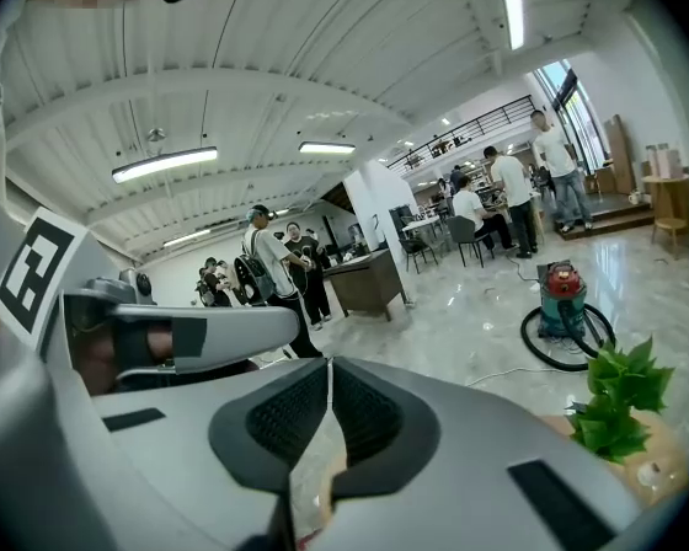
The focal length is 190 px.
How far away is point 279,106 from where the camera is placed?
1678mm

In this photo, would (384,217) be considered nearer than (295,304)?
No

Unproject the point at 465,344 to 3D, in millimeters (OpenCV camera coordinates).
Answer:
(960, 551, 1305)

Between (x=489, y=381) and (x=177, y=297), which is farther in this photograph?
(x=177, y=297)

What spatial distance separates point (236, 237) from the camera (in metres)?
4.612

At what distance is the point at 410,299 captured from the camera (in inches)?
92.66

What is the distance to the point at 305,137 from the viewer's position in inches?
101.55

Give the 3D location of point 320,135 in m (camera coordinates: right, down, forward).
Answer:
(-0.380, -2.388, 2.705)

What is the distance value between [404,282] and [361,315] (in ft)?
3.457

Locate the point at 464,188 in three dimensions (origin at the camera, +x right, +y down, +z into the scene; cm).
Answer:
(180.5, -127.0, 238.3)

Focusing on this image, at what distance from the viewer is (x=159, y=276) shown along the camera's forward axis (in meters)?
3.366

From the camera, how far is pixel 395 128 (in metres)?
3.169

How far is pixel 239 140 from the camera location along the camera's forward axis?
196.9cm

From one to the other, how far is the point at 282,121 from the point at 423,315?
119.20 inches

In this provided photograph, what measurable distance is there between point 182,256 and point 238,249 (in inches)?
58.63

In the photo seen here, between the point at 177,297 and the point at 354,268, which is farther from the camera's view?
the point at 177,297

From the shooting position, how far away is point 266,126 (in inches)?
76.14

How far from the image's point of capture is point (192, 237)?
12.733ft

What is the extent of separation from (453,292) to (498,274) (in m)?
0.638

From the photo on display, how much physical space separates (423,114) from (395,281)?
327.2 cm

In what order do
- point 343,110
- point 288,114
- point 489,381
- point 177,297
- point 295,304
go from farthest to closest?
point 177,297
point 343,110
point 288,114
point 295,304
point 489,381

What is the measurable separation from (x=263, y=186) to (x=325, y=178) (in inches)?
65.35

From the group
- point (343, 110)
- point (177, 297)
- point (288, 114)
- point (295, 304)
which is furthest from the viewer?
point (177, 297)
